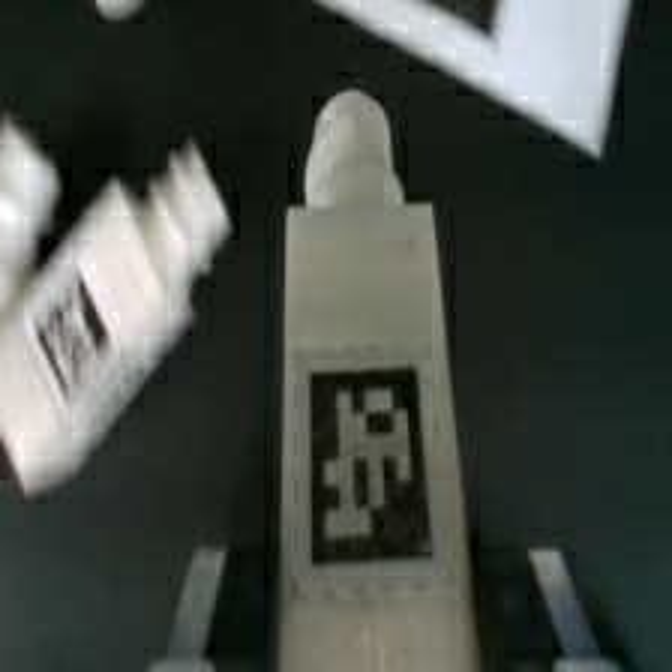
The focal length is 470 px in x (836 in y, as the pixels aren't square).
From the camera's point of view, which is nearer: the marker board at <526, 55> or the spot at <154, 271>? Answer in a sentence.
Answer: That's the spot at <154, 271>.
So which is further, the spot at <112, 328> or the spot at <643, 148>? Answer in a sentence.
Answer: The spot at <643, 148> lies farther out.
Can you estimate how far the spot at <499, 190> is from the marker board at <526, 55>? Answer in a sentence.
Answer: I'd say 1.4 inches.
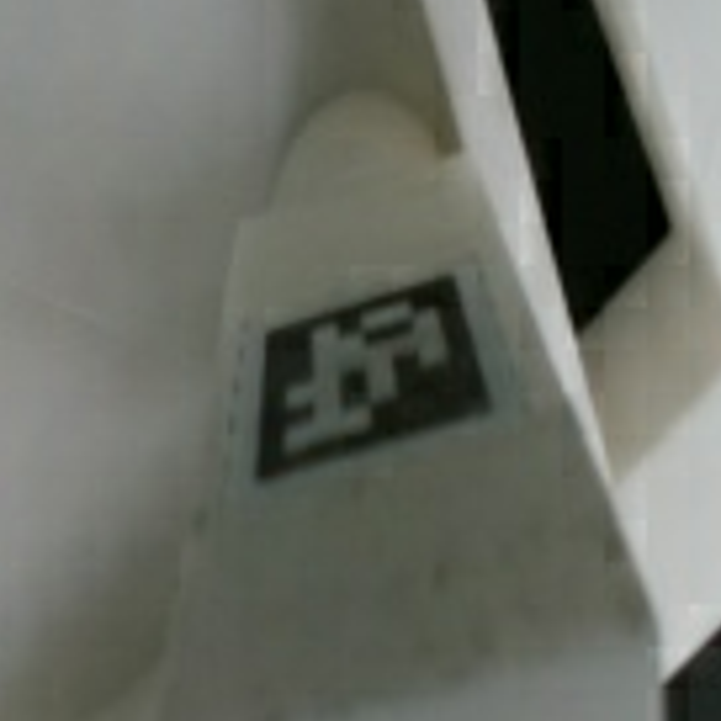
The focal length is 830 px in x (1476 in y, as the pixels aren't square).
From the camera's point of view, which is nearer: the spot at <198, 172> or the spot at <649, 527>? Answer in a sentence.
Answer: That's the spot at <649, 527>.
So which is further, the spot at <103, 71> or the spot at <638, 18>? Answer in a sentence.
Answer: The spot at <103, 71> lies farther out.
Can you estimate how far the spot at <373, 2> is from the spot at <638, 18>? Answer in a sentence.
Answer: I'd say 1.9 inches.
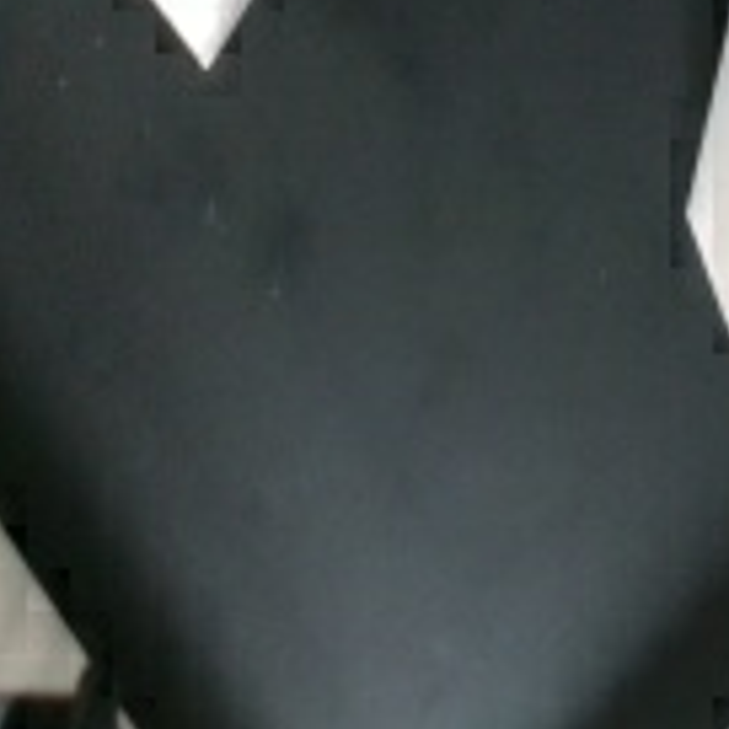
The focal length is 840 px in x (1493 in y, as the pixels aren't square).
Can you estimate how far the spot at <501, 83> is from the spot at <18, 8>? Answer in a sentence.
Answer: I'd say 3.7 inches.
